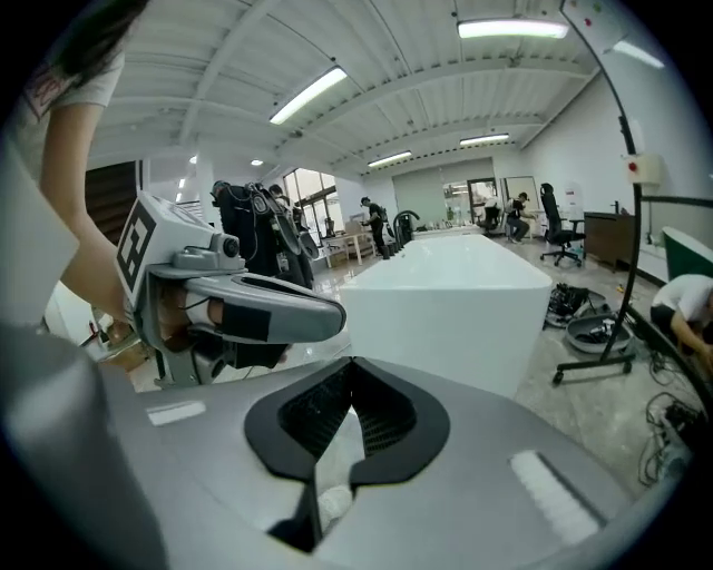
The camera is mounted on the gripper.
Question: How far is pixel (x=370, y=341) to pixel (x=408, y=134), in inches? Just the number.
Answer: 163

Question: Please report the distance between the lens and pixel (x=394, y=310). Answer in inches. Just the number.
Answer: 21

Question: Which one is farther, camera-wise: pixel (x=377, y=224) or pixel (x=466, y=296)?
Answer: pixel (x=377, y=224)

